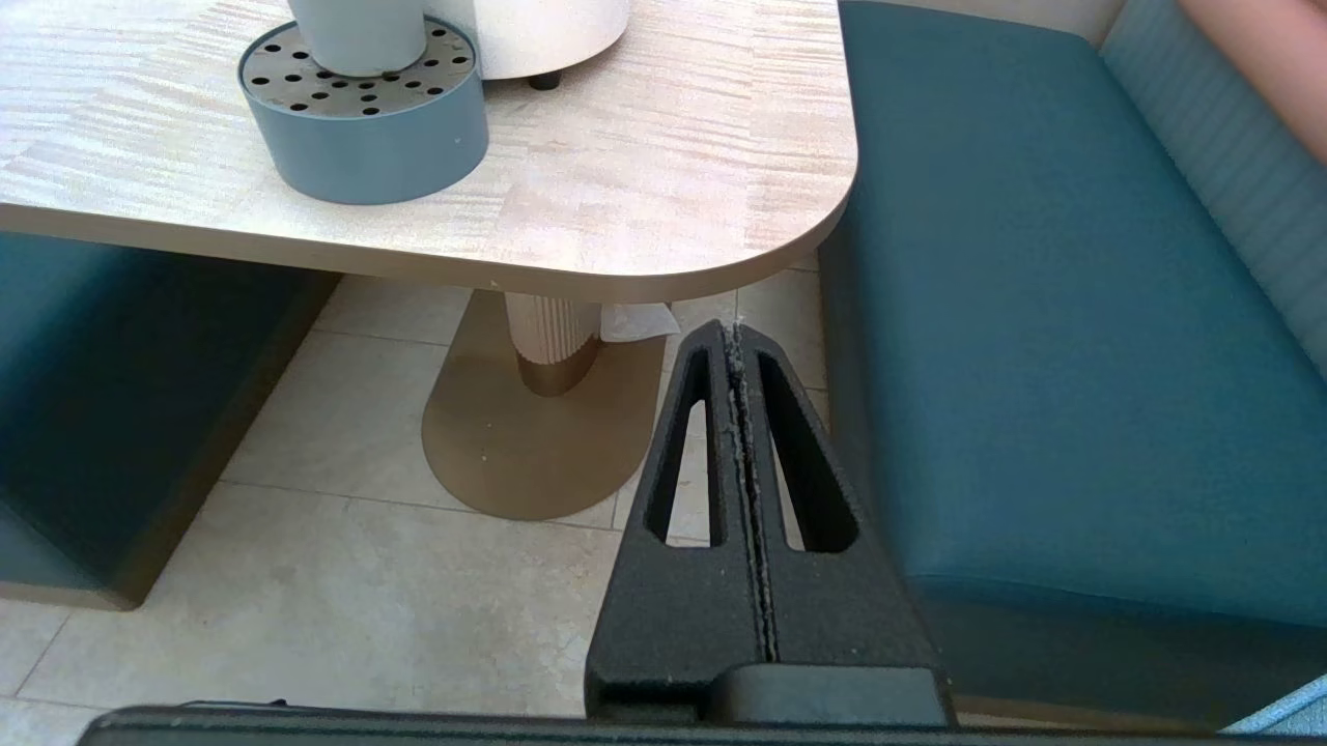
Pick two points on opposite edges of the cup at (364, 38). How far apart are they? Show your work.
Actual size ≈ 6.1 cm
Edges: (303, 38), (426, 38)
Apparent size = 426 − 303 = 123 px
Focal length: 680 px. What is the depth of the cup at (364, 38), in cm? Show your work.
Depth = focal length × actual size / apparent size = 680 × 6.1 / 123 = 33.7 cm
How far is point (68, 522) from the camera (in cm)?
77.1
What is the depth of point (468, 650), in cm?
92.9
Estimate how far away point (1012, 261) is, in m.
0.840
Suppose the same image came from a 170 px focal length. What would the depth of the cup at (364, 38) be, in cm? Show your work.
Depth = focal length × actual size / apparent size = 170 × 6.1 / 123 = 8.4 cm
